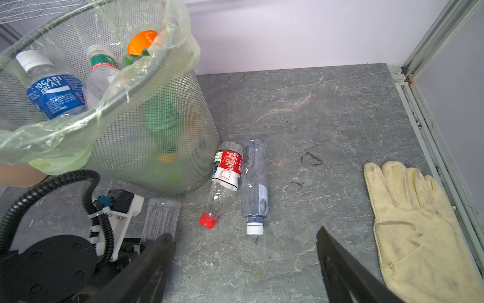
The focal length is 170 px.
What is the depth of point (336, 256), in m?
0.073
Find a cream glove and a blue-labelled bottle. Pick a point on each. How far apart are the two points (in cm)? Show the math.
Cream glove: at (427, 264), depth ≈ 27.8 cm
Blue-labelled bottle: at (254, 202), depth ≈ 32.4 cm
Gap in the image plane ≈ 29.2 cm
Depth gap = 32.4 - 27.8 = 4.6 cm
Distance = √(gap in the image plane² + depth gap²) = √(29.2² + 4.6²) = 29.6 cm
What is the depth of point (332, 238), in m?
0.083
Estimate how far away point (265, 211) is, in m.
0.324
